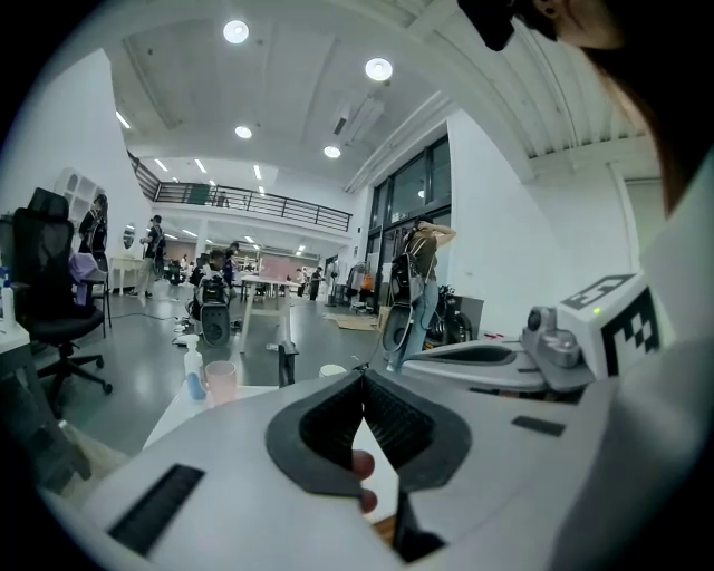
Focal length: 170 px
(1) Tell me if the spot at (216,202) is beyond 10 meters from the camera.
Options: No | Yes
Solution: No
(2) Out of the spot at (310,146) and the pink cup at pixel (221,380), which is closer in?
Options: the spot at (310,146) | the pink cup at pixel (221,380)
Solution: the pink cup at pixel (221,380)
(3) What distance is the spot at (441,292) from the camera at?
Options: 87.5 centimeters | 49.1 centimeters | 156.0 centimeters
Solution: 156.0 centimeters
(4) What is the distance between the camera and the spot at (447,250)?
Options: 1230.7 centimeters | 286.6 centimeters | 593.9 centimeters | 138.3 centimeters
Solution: 286.6 centimeters
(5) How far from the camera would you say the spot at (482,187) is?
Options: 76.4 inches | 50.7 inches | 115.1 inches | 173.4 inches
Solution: 76.4 inches
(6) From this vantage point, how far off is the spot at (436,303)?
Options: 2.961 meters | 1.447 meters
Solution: 1.447 meters
